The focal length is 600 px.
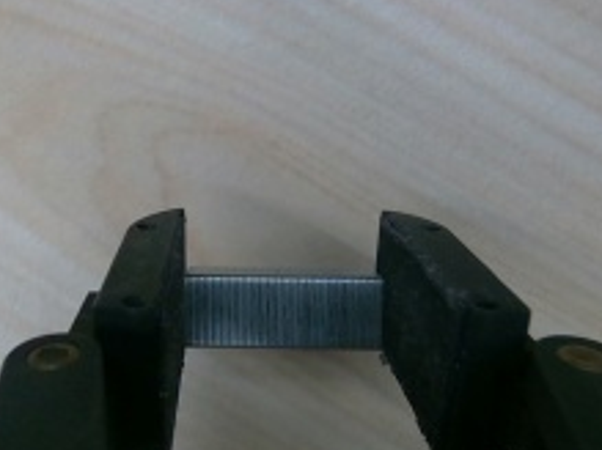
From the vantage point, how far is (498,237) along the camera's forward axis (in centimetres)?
12.8

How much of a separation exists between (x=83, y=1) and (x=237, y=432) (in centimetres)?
9.5

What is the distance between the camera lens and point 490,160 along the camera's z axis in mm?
128

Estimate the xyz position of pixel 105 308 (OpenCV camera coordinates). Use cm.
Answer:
(-2.3, 1.0, 6.8)

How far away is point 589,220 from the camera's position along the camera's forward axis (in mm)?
130

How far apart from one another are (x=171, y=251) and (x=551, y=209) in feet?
0.27

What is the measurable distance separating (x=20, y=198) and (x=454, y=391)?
91 millimetres

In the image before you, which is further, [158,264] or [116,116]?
[116,116]

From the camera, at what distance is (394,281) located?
0.302 ft

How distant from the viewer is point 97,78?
4.69 inches

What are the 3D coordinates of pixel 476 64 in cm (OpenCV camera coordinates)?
(3.5, -3.3, 12.7)

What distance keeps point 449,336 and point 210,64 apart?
0.245ft

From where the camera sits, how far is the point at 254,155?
12.3cm

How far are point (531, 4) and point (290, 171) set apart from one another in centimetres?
6.0

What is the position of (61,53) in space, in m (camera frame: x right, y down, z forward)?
(-0.050, -0.036, 0.118)

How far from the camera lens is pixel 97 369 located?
65mm

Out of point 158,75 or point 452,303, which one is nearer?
point 452,303

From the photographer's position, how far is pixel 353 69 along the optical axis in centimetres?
12.4

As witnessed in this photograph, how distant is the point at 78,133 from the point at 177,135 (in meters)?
0.02

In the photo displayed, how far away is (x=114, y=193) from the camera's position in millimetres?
120

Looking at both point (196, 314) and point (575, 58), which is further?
point (575, 58)
